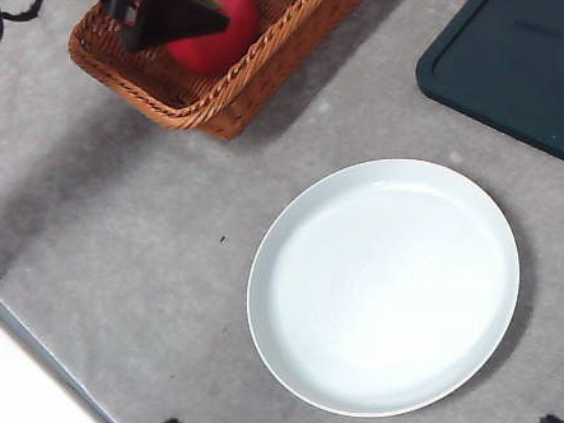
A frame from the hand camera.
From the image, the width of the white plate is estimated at 18.5 cm.
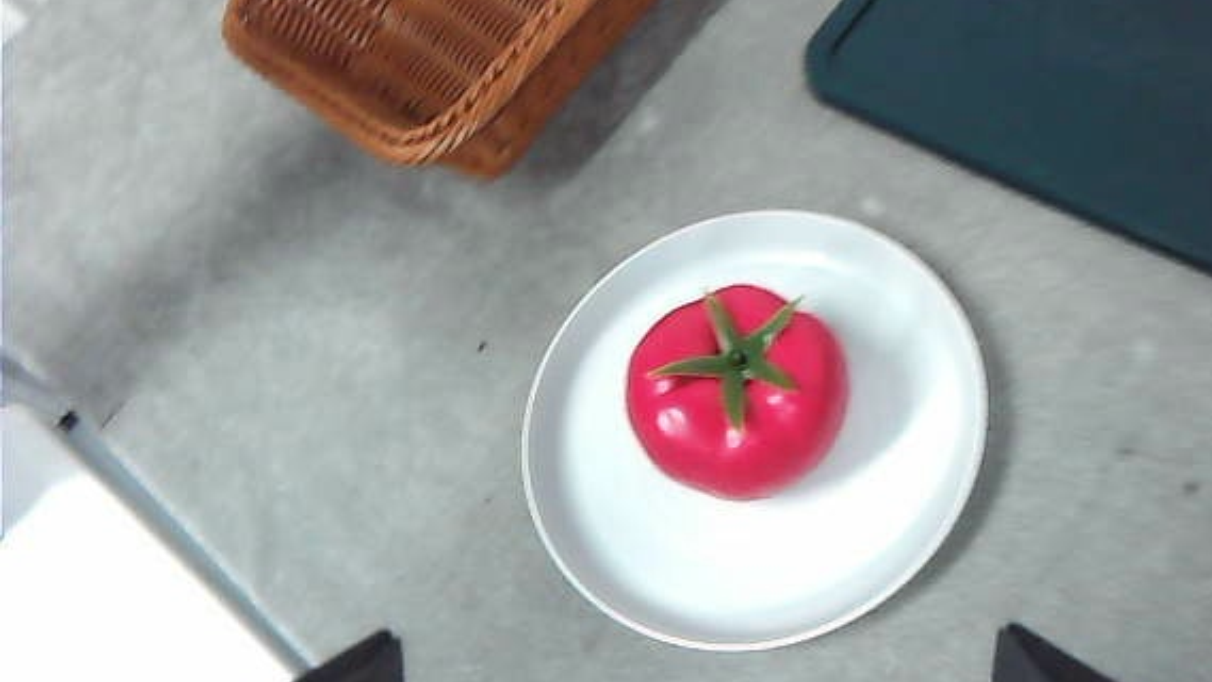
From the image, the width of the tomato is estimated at 7.8 cm.
